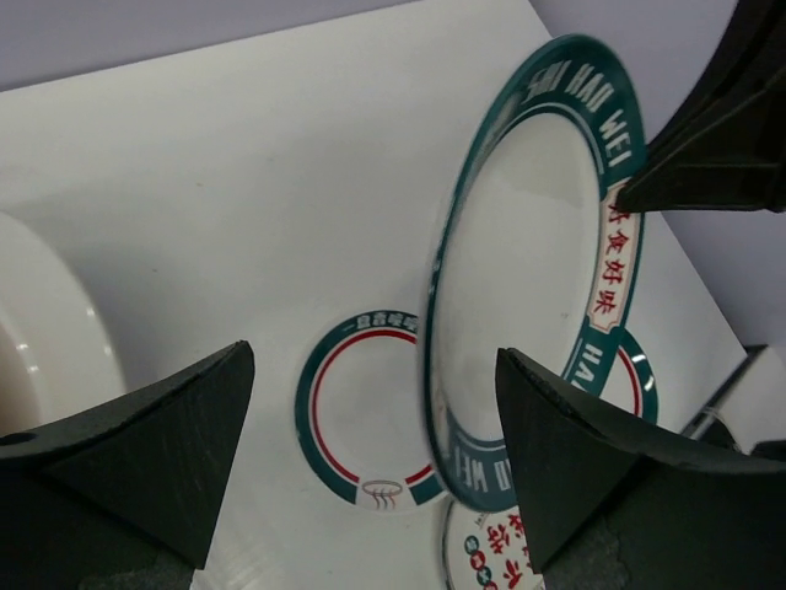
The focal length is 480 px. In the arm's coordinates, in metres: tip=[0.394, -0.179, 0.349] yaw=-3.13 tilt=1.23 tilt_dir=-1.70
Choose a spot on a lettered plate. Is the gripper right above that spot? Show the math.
Lettered plate: pixel (484, 553)
Where the gripper would land: (254, 423)
Offset right in the picture ≈ 0.242 m
Offset up in the picture ≈ -0.122 m
Picture right, in the arm's axes = (cos(yaw), sin(yaw)) = (cos(-3.13), sin(-3.13)) = (-1.000, -0.012)
Picture up, in the arm's axes = (-sin(yaw), cos(yaw)) = (0.012, -1.000)
Move = offset right · picture right + offset up · picture up = 0.242 · (-1.000, -0.012) + (-0.122) · (0.012, -1.000) = (-0.243, 0.119) m
New position = tip + move = (0.394, -0.179) + (-0.243, 0.119) = (0.151, -0.060) m
Distance to move = √((-0.243)² + 0.119²) = 0.271 m
Lined up (within 0.02 m)? 0.271 ≥ 0.02, so no
